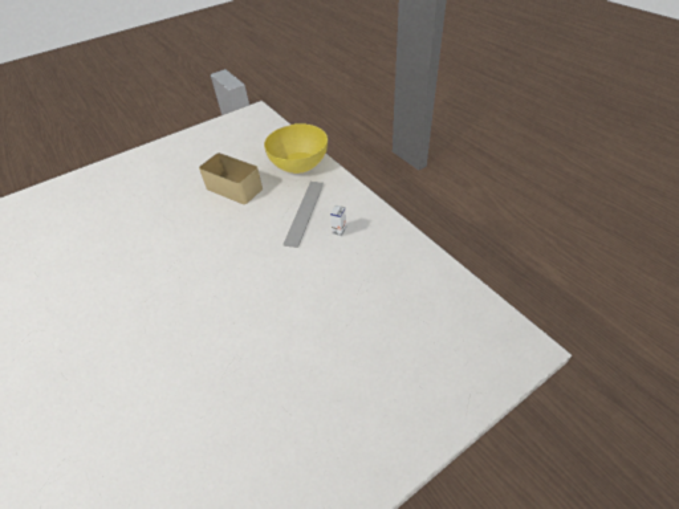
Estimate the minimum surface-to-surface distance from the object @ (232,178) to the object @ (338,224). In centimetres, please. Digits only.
23.6
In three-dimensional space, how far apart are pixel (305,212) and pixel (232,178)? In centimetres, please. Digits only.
25.0
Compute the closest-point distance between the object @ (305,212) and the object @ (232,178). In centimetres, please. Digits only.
11.4
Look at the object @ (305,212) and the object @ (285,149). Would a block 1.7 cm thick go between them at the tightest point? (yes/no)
Yes
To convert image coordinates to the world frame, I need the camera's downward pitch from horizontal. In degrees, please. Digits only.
48
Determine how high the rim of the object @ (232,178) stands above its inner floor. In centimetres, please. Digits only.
6.4
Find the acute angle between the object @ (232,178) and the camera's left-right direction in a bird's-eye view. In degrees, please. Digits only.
32
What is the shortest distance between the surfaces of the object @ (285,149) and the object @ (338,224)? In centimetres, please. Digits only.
18.7
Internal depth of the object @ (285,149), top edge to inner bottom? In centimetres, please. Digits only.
6.6
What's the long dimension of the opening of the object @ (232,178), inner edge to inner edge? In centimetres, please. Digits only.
13.3
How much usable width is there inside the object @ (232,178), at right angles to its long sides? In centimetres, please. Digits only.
7.3
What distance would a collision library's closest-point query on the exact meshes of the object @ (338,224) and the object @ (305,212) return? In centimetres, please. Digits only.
6.4
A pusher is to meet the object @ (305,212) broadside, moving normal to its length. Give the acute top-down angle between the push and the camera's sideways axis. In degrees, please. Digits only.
17
